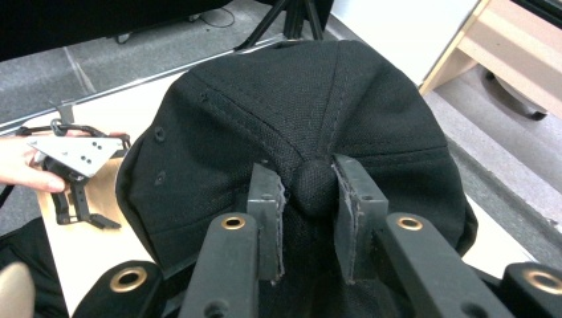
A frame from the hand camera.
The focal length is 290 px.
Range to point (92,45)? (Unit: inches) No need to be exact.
Approximately 59 inches
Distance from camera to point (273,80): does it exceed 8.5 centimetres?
Yes
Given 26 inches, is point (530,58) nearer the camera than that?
No
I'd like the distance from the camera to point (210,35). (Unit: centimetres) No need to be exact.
Approximately 167 centimetres
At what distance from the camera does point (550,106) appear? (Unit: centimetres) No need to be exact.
Approximately 113 centimetres
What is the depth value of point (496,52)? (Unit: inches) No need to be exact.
Approximately 47 inches
